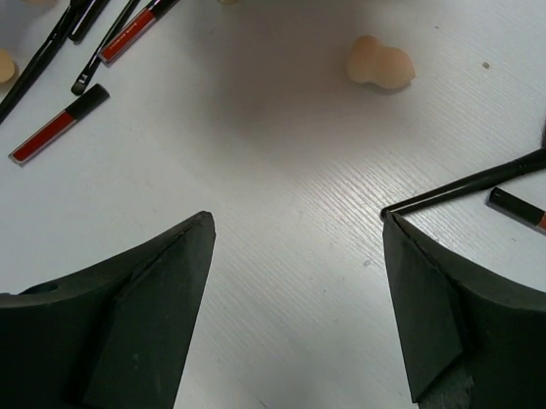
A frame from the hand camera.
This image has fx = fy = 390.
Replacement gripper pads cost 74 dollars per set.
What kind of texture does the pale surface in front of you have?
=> It has fine, faint lines running across it.
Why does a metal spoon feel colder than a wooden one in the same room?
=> Metal conducts heat away from your hand faster than wood does.
Looking at the image, is the point at (510, 167) situated on the gripper's left or right?
=> Right.
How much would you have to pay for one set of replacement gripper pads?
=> 74 dollars
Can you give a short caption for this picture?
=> Gripper above scattered cosmetic-like items
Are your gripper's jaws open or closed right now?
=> Open
